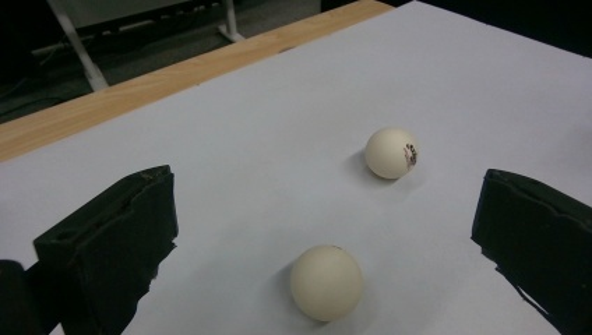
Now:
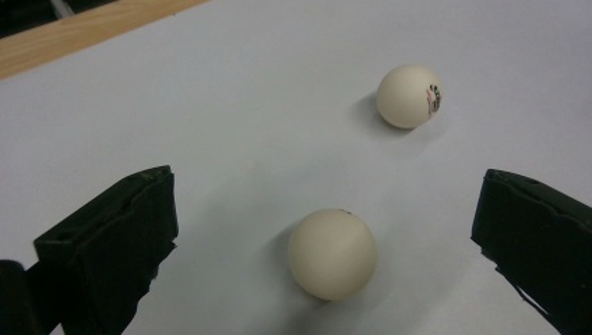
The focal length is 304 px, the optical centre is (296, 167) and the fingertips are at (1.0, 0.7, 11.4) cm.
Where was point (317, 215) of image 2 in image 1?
[313, 250]
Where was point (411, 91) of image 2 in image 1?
[392, 148]
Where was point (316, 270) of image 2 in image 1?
[313, 293]
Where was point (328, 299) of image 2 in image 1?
[324, 319]
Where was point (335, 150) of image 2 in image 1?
[330, 197]
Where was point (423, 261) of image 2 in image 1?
[407, 291]
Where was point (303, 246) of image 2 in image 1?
[302, 275]
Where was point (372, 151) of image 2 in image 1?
[361, 198]
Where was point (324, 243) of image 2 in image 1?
[318, 271]
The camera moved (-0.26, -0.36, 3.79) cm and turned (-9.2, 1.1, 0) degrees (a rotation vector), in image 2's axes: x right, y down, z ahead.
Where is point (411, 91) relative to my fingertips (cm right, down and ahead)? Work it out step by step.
Match in image 1: (392, 148)
Lens distortion: small
Without the rotation = (392, 148) rotated by (9.2, -1.1, 0) degrees = (388, 98)
Disparity in x = 388 - 411 = -23 px
Pixels from centre = 388 - 296 = 92 px
Depth = (focal length * move right - pixels from centre * move ahead) / disparity = (304 * (-0.26) - 92 * 3.79) / (-23) = (-79.04 - 348.68) / (-23) = -427.72 / (-23) = 18.6 cm
Right of the camera = (x - centre x) * depth / focal length = (411 - 296) * 18.6 / 304 = 7.0 cm
Down from the camera = (y - centre y) * depth / focal length = (91 - 167) * 18.6 / 304 = -4.7 cm
Offset = (right, down, depth) - fingertips = (7.0, -4.7, 18.6) - (1.0, 0.7, 11.4) = (6.0, -5.4, 7.2) cm
Between the fingers? no
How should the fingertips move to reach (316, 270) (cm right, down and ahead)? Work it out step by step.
Match in image 1: (313, 293)
Lens distortion: small
Without the rotation = (313, 293) rotated by (9.2, -1.1, 0) degrees = (306, 239)
Disparity in y = 239 - 270 = -31 px
Pixels from centre = 239 - 167 = 72 px
Depth = (focal length * move down - pixels from centre * move ahead) / disparity = (304 * (-0.36) - 72 * 3.79) / (-31) = (-109.44 - 272.88) / (-31) = -382.32 / (-31) = 12.3 cm
Right of the camera = (x - centre x) * depth / focal length = (316 - 296) * 12.3 / 304 = 0.8 cm
Down from the camera = (y - centre y) * depth / focal length = (270 - 167) * 12.3 / 304 = 4.2 cm
Offset = (right, down, depth) - fingertips = (0.8, 4.2, 12.3) - (1.0, 0.7, 11.4) = (-0.2, 3.5, 0.9) cm
Between the fingers? no
